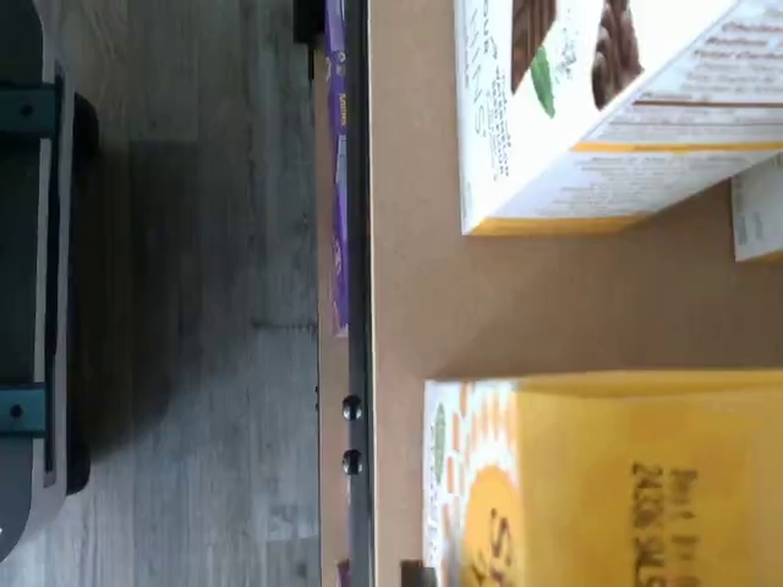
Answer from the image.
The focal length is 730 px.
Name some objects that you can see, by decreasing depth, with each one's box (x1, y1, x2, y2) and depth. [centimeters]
- purple package: [325, 0, 349, 336], 70.3 cm
- gray cart: [0, 0, 98, 563], 58.6 cm
- white box: [455, 0, 783, 235], 13.9 cm

